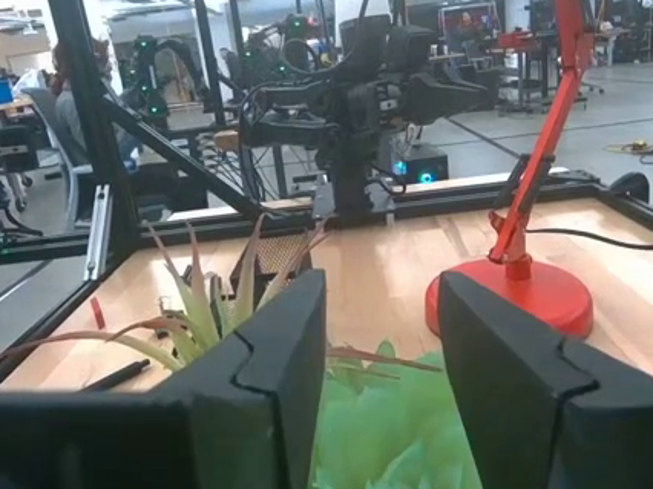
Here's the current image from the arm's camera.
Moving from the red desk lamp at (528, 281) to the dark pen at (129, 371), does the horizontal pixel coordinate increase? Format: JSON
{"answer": "no"}

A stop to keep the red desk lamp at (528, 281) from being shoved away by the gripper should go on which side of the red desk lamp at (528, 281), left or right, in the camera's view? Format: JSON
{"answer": "right"}

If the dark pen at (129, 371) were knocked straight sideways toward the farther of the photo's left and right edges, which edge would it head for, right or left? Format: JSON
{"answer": "right"}

